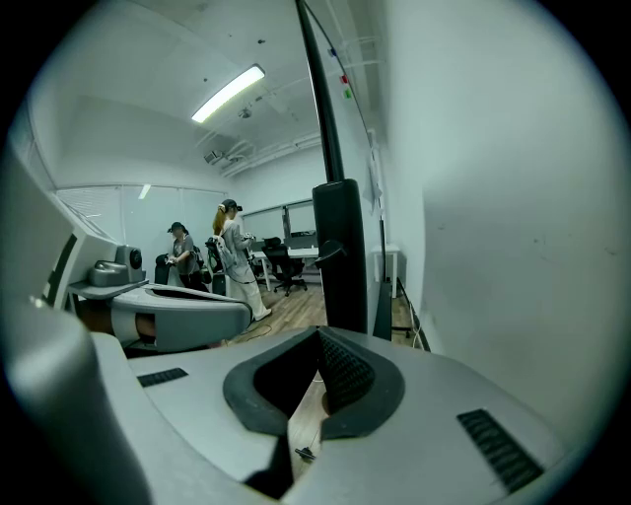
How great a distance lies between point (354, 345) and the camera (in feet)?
0.25

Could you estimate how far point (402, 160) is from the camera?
5.124 feet

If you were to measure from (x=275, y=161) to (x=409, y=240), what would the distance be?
10.174 ft

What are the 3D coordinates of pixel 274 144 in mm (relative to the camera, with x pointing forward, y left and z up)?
(2633, 869, 2206)

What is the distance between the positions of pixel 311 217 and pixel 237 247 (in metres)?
1.70

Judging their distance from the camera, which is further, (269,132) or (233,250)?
(269,132)

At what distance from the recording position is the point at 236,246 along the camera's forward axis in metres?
1.80

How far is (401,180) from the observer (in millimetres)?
1765

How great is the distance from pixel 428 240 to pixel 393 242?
1.46 m

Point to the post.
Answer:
(341, 252)

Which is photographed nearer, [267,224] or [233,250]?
[233,250]

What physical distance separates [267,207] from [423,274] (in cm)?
320.3

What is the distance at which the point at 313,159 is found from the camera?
2765 mm

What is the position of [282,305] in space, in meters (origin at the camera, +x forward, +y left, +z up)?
(2.357, 0.568, -0.896)

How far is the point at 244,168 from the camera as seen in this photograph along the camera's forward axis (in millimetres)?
3075

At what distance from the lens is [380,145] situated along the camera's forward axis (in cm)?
232.3

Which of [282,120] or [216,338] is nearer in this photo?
[216,338]

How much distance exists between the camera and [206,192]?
2860 mm
